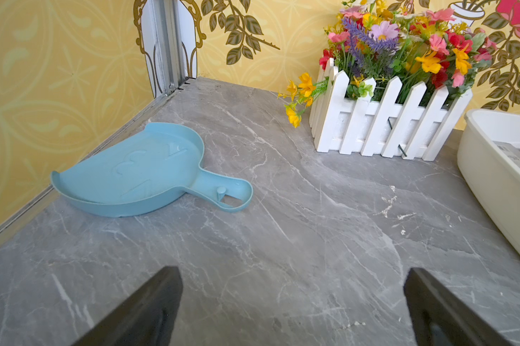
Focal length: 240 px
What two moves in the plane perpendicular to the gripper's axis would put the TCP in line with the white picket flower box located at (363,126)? Move the gripper 11.0 centimetres right and 4.6 centimetres down.
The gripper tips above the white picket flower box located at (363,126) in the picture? No.
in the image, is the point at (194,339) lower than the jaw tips Yes.
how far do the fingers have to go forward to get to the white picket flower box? Something like 26.1 centimetres.
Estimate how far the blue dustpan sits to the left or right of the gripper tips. 17.9 centimetres left, approximately.
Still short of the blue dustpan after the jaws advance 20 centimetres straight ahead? No
